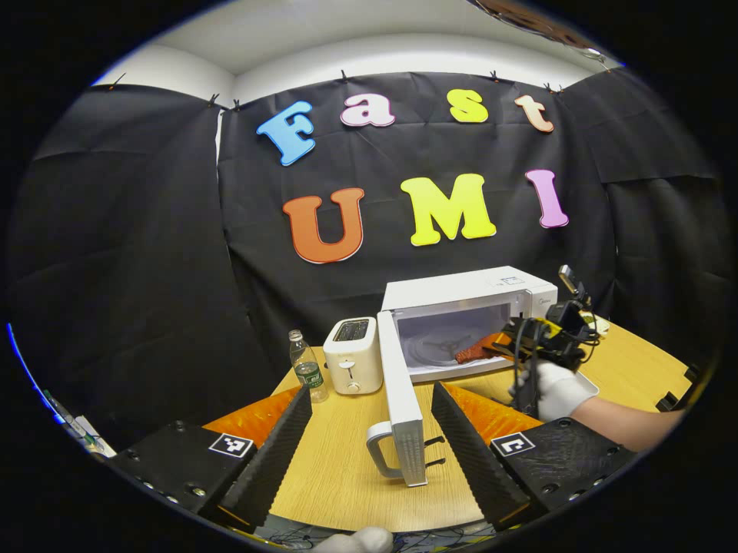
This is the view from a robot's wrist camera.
estimated depth of the white microwave oven near (x=470, y=296)	18.9 in
viewer distance to the small plastic bottle near (x=305, y=368)	19.4 in
the white toaster near (x=352, y=356) depth estimate	19.9 in
the spot at pixel (x=436, y=370) depth value	20.7 in
the spot at pixel (x=538, y=147) farther than the spot at pixel (x=489, y=302) by	11.0 in
